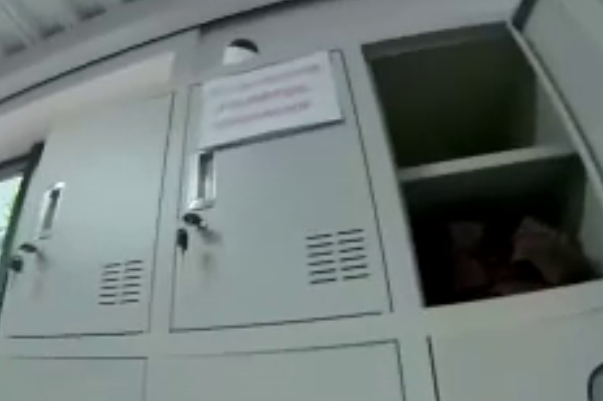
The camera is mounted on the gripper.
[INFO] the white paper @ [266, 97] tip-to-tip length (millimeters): 211
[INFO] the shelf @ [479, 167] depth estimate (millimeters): 490
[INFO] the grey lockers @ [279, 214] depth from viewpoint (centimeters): 48.5
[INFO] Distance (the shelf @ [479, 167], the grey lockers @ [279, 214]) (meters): 0.284
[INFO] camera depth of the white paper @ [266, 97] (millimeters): 577
